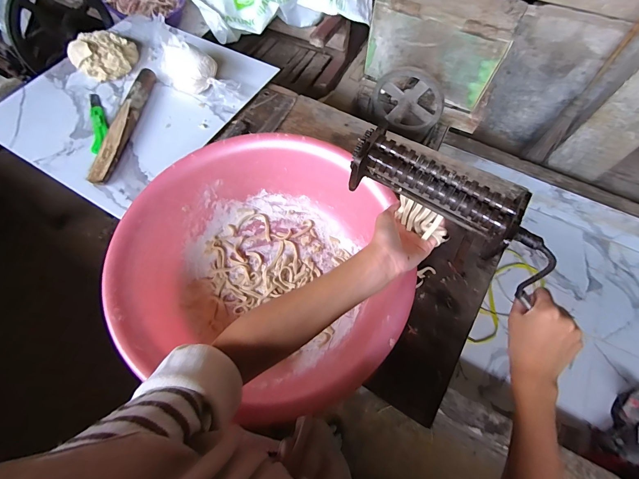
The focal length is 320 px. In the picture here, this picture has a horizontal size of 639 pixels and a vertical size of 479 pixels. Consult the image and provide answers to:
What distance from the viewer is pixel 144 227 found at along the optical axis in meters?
0.482

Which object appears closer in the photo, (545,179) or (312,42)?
(312,42)

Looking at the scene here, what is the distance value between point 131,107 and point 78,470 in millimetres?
696

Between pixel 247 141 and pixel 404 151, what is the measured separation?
28.2 centimetres

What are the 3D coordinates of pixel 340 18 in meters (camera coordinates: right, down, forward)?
(0.072, -0.764, 1.114)

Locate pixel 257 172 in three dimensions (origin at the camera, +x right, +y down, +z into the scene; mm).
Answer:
(-109, -117, 563)

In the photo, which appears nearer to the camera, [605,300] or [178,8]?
[178,8]

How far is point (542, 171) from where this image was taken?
143.1cm

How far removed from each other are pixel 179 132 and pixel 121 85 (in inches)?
9.03

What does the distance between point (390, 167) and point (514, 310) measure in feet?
0.813

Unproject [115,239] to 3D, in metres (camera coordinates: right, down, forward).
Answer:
(-0.286, 0.000, 0.450)

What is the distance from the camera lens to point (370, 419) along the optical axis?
121.5 cm

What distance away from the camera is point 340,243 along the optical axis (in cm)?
57.0

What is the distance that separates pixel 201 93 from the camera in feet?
2.400

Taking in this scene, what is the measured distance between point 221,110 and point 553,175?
1.423m

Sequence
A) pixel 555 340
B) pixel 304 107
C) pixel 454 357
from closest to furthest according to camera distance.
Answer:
1. pixel 555 340
2. pixel 454 357
3. pixel 304 107

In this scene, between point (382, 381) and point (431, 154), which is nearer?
point (382, 381)

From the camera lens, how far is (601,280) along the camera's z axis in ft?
4.762

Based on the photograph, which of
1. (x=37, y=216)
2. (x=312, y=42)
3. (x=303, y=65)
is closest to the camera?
(x=312, y=42)

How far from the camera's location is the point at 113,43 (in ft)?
2.467

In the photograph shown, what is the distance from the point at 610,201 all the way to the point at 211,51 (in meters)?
1.638

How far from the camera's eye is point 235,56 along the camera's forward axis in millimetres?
771

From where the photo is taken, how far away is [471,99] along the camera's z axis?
91.4cm
